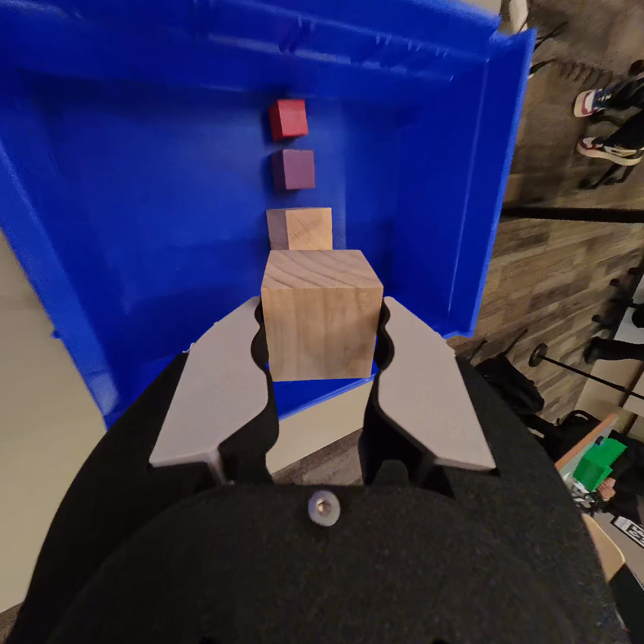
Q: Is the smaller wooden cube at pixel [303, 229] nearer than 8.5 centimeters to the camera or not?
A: no
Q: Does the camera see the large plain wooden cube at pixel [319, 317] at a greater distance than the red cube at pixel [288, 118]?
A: no
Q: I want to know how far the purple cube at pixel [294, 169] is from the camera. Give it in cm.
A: 19.5 centimeters
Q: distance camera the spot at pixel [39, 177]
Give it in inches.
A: 5.4 inches
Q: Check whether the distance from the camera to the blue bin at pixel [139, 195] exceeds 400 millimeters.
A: no
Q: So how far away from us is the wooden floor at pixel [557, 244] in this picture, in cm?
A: 196.1 centimeters
